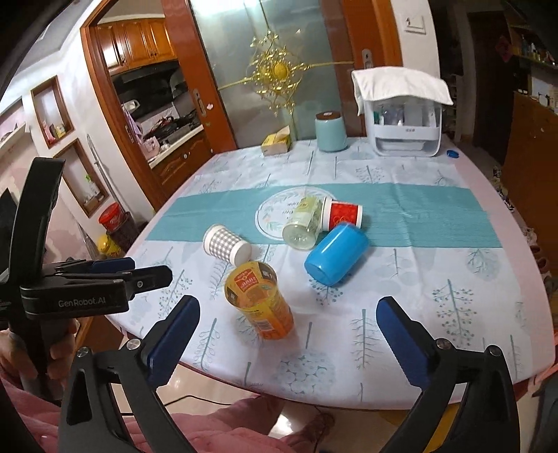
[request] Give a pixel on a desk, and its distance along the optical axis in mm. Format: JSON
[reply] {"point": [418, 313], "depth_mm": 324}
[request] Do you think the spot at pixel (x=207, y=128) or the spot at pixel (x=359, y=381) is closer to the camera? Format: JSON
[reply] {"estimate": "spot at pixel (x=359, y=381)"}
